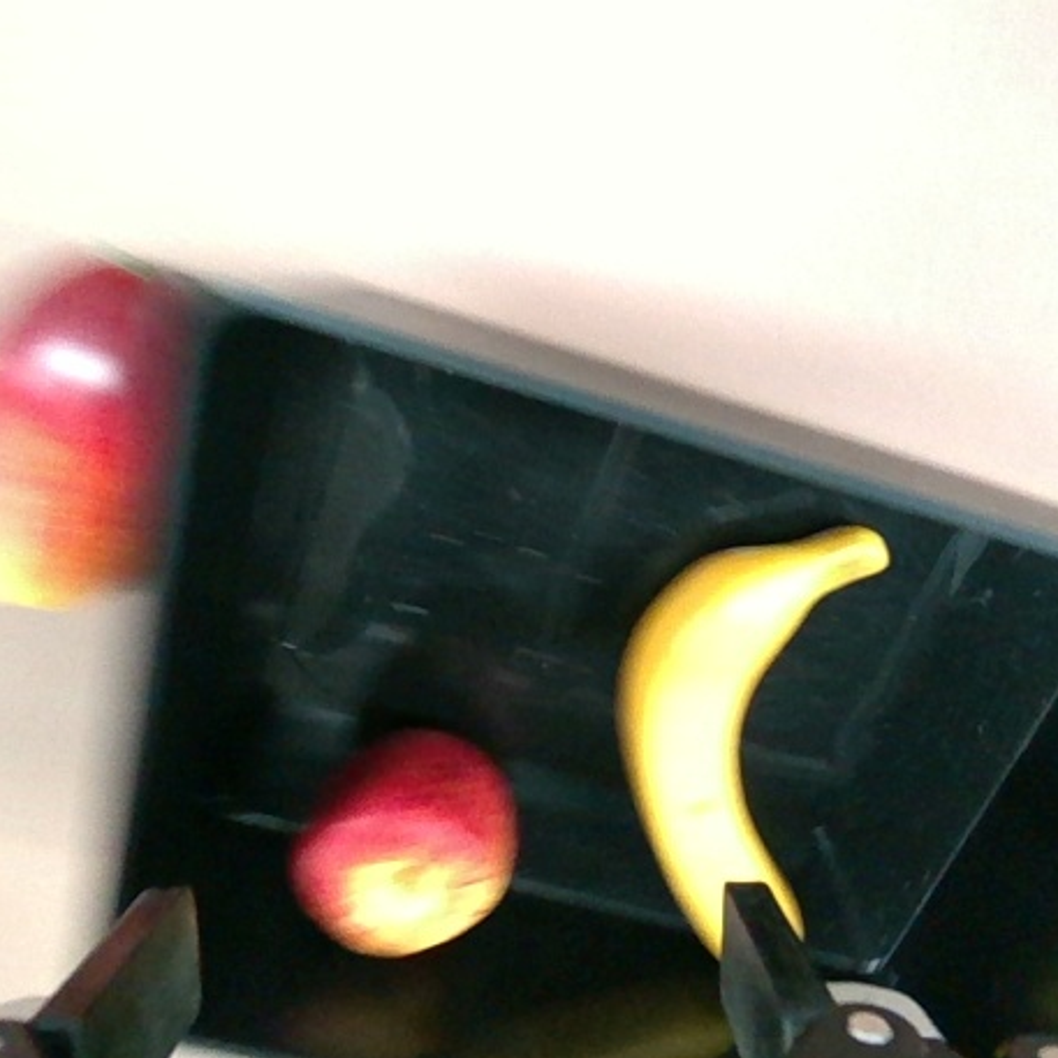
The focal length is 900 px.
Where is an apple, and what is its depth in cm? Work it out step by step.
Pixel: (408, 843)
Endpoints: (338, 776), (480, 918)
Span in pixels = √((480 - 338)² + (918 - 776)²) = 201 px
Actual span ≈ 7.2 cm
Depth = focal length · actual span / span in pixels = 900 · 7.2 / 201 = 32.2 cm
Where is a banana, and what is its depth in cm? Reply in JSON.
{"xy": [702, 647], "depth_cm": 30.3}
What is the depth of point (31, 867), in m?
0.387
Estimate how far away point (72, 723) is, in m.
0.355
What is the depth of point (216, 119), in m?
0.261
